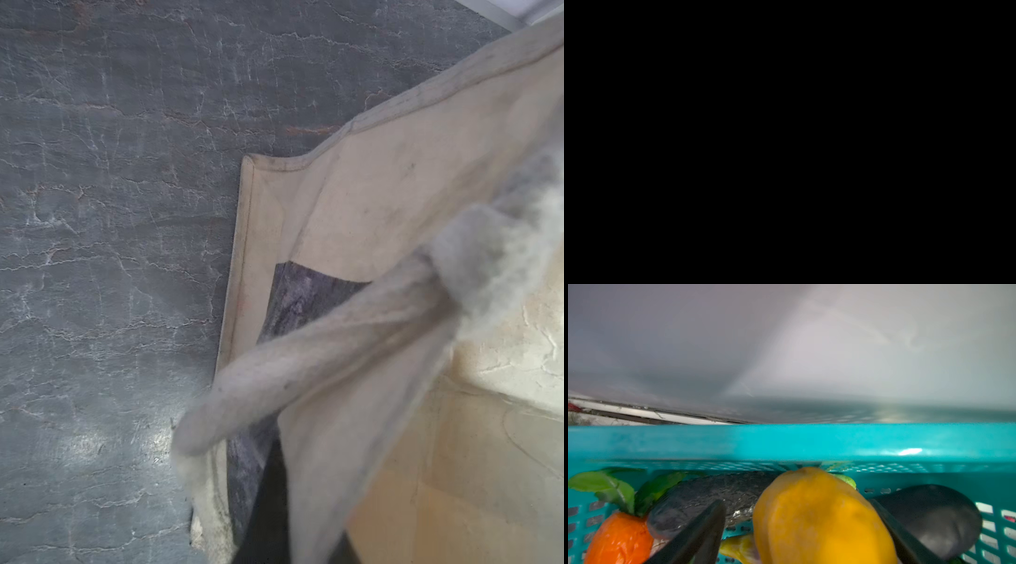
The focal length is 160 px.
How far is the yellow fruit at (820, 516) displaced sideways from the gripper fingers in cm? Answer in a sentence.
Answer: The off-center distance of the yellow fruit at (820, 516) from the gripper centerline is 1.1 cm to the right.
